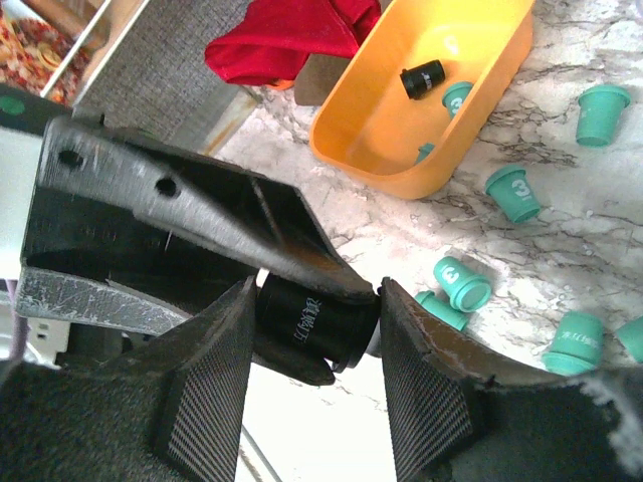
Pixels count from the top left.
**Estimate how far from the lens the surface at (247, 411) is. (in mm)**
422 mm

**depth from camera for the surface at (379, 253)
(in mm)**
405 mm

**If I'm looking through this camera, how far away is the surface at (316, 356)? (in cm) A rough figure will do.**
15 cm

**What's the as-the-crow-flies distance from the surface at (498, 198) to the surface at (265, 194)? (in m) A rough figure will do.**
0.25 m

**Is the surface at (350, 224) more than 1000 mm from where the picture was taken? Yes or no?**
no

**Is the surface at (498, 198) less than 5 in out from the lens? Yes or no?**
no

